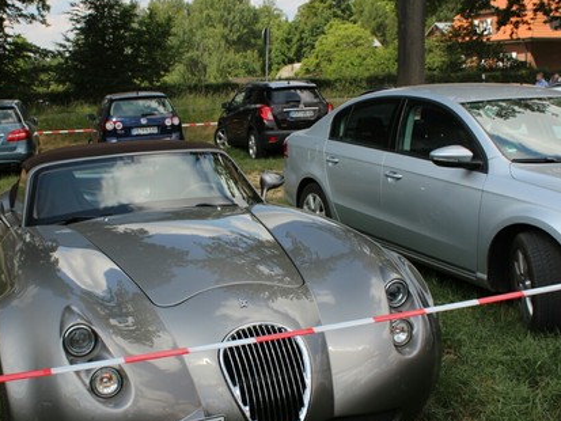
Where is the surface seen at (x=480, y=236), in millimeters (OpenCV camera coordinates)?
(1373, 184, 4982)

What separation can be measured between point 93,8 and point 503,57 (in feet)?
84.4

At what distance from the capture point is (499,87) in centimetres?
598

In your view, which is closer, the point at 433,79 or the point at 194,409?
the point at 194,409

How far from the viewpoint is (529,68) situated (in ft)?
138

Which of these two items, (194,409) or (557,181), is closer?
(194,409)

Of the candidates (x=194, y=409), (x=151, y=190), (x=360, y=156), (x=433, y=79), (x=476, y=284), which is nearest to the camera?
(x=194, y=409)

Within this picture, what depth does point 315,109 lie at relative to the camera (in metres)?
15.2

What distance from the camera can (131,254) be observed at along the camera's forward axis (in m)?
3.33

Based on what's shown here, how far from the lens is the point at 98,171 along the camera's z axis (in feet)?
14.1

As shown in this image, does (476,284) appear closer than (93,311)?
No

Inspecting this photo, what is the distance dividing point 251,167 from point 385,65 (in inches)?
1653

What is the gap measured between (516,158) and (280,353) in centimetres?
290

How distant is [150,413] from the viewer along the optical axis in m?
2.59

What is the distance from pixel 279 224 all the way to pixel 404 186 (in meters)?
2.11

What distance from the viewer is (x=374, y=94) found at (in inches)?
257

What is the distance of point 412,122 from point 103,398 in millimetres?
4044

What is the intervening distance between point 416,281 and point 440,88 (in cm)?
299

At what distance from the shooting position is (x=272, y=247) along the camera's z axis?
3.48 m

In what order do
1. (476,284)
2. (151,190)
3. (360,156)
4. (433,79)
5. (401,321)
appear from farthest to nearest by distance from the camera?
(433,79) → (360,156) → (476,284) → (151,190) → (401,321)

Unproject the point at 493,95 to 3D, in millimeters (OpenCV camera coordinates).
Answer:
(1670, -901, 5705)

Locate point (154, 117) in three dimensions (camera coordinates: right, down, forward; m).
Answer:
(-2.67, -1.96, 14.80)

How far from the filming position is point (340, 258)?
11.3 feet
